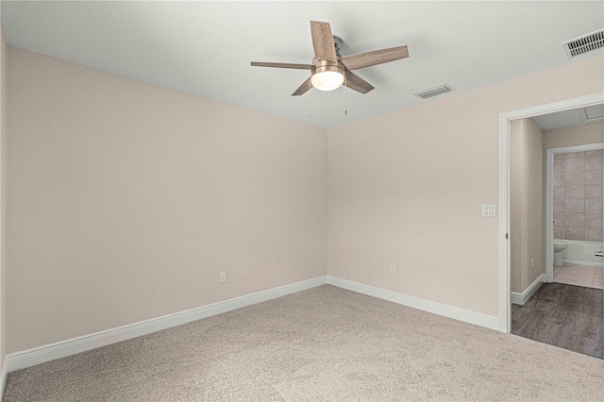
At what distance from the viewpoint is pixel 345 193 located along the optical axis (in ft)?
14.6

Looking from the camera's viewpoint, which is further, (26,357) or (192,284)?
(192,284)

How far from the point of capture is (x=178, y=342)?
2.71m

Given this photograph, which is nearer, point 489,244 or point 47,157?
point 47,157

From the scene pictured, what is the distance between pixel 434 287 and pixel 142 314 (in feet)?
10.3

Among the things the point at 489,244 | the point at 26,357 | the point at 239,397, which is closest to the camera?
the point at 239,397

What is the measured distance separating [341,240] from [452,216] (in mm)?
1690

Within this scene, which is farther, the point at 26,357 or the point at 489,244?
the point at 489,244

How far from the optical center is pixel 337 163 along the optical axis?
4.57 meters

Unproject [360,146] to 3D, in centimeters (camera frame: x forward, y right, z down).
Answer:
(427, 84, -78)

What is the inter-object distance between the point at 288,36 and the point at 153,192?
1.95 m

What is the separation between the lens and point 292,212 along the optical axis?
167 inches

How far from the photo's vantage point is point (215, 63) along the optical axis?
2525 mm

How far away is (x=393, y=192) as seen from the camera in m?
3.88

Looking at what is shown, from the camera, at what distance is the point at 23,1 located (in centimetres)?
176

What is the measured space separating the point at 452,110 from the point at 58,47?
3.71 m

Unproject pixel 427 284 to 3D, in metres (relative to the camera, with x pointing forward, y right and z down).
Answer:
(3.51, 1.50, 0.99)

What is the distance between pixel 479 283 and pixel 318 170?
2.58 meters

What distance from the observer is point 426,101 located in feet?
11.4

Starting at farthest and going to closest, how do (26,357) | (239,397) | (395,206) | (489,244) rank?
(395,206) > (489,244) > (26,357) > (239,397)

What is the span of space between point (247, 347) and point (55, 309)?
1.59 m

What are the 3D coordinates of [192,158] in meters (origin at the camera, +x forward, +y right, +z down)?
(3.22, -1.20, -0.47)

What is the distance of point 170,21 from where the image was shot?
193cm
